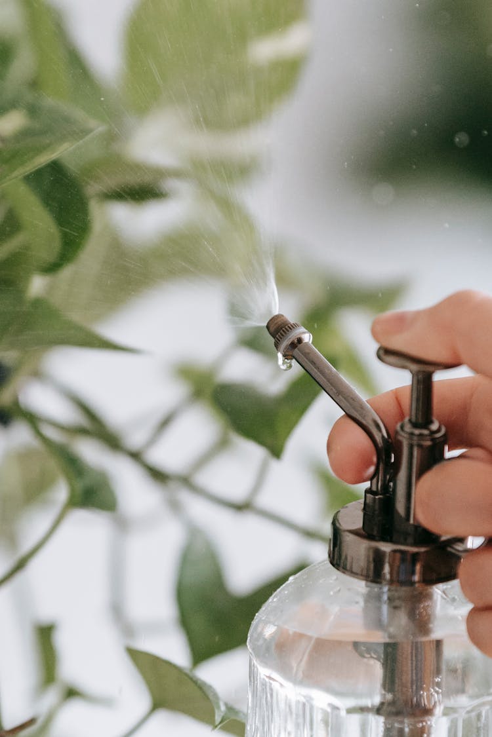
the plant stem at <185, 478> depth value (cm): 42
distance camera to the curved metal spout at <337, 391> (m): 0.33
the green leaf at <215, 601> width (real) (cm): 4
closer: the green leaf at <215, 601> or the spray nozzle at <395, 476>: spray nozzle
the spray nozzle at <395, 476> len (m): 0.07
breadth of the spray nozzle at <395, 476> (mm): 31
